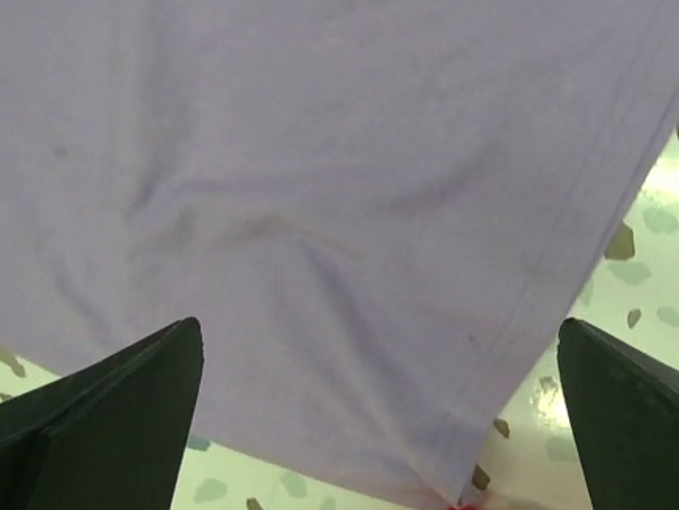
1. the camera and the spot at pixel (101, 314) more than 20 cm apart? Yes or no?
yes
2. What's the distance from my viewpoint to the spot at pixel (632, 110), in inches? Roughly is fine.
10 in
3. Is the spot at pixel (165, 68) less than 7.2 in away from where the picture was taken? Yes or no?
no
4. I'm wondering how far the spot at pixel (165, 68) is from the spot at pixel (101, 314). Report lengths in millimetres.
127 mm
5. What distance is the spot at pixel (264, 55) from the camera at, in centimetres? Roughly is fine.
28 cm
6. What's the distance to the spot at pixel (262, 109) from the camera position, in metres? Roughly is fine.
0.29 m
